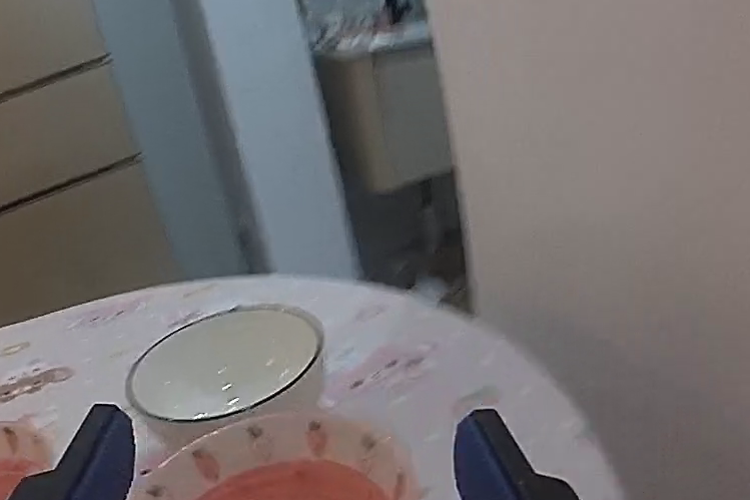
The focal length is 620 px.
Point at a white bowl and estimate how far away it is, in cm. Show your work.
Location: (237, 363)
Endpoints: (128, 398), (323, 344)
Size in pixels = √((323 - 128)² + (398 - 344)²) = 202 px
True size ≈ 12.0 cm
Depth = focal length · true size / size in pixels = 620 · 12.0 / 202 = 36.8 cm
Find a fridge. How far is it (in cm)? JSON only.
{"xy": [26, 186], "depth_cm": 132.9}
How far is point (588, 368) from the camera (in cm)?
50.0
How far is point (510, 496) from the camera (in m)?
0.087
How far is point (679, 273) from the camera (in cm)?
36.9
